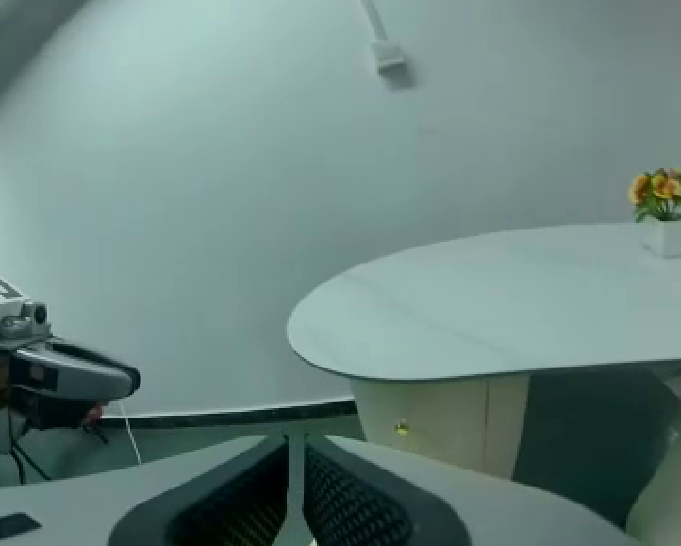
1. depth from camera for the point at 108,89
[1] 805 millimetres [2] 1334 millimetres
[1] 805 millimetres
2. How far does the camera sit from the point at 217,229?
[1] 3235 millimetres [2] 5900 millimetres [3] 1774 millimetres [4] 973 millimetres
[4] 973 millimetres
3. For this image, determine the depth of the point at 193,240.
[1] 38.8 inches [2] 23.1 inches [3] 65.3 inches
[1] 38.8 inches
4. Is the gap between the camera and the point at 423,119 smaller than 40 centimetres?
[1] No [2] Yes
[1] No
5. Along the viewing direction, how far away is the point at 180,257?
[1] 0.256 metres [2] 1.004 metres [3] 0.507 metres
[2] 1.004 metres
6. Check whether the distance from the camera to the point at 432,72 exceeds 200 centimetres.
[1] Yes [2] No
[2] No
